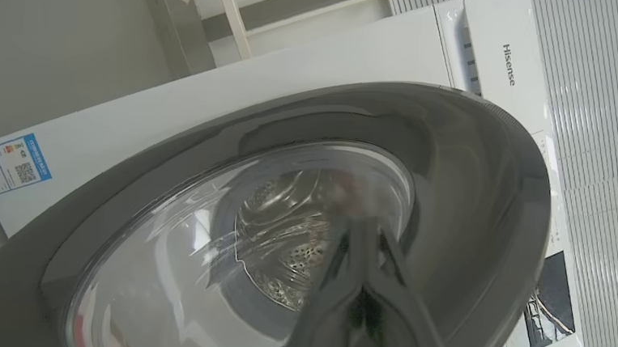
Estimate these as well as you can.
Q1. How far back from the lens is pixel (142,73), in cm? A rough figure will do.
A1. About 136cm.

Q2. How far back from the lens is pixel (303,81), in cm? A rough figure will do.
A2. About 54cm.

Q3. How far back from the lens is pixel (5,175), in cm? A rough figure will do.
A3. About 62cm.

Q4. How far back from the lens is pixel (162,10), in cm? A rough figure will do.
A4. About 151cm.

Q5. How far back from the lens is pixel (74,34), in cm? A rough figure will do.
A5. About 108cm.

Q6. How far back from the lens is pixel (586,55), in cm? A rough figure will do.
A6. About 127cm.

